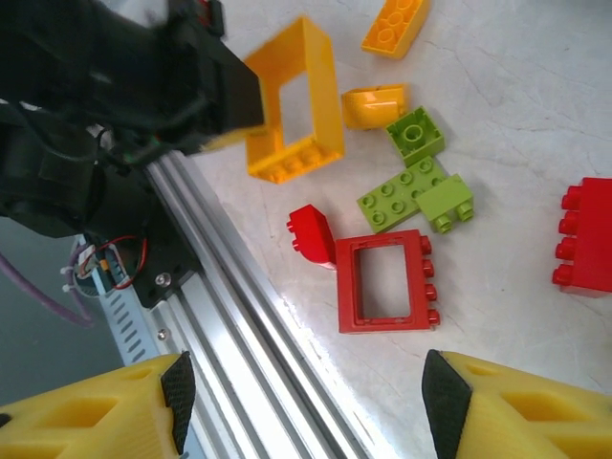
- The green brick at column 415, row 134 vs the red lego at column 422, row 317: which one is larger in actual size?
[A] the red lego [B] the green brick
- [A]
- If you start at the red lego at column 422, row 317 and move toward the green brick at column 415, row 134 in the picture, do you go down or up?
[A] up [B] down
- [A]
